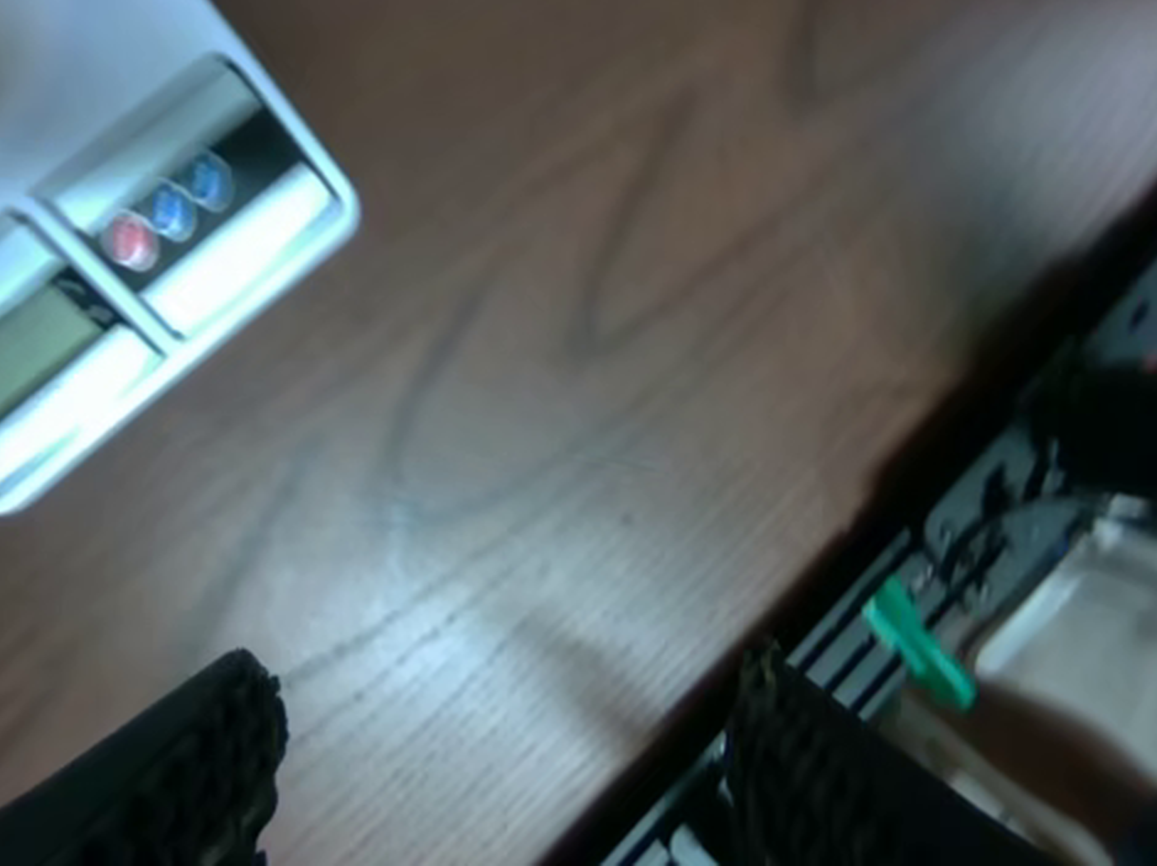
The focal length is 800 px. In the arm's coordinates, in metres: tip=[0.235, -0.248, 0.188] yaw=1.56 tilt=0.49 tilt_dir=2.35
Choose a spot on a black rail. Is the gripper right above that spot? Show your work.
Black rail: at (1099, 473)
Where the gripper would land: (309, 459)
Error right in the picture ~ 0.328 m
Error up in the picture ~ -0.014 m
Picture right, in the arm's axes = (cos(yaw), sin(yaw)) = (cos(1.56), sin(1.56)) = (0.011, 1.000)
Picture up, in the arm's axes = (-sin(yaw), cos(yaw)) = (-1.000, 0.011)
Move = error right * picture right + error up * picture up = 0.328 * (0.011, 1.000) + (-0.014) * (-1.000, 0.011) = (0.018, 0.328) m
New position = tip + move = (0.235, -0.248) + (0.018, 0.328) = (0.253, 0.080) m
Distance to move = sqrt(0.018**2 + 0.328**2) = 0.328 m
Lined up (within 0.02 m)? 0.328 >= 0.02, so no
